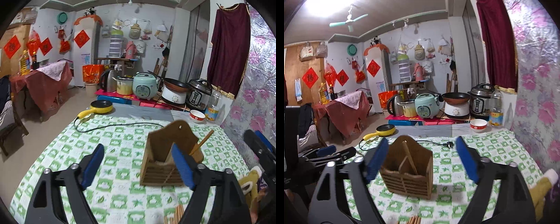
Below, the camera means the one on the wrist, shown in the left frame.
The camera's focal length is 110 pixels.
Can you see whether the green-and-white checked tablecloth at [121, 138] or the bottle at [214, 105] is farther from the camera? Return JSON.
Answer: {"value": "bottle"}
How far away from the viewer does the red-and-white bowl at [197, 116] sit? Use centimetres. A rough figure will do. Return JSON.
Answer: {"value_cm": 64}
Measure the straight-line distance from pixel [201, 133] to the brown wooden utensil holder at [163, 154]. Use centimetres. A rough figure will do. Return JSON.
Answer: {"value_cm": 40}
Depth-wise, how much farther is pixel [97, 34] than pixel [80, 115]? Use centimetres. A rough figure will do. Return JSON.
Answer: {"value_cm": 120}
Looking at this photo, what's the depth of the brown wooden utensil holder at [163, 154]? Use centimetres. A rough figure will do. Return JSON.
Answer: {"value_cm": 28}
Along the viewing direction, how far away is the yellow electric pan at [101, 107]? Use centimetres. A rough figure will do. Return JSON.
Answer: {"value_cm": 63}
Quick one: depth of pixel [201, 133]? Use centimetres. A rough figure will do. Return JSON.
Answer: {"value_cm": 54}
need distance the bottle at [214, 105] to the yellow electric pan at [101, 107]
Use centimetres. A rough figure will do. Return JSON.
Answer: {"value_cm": 82}
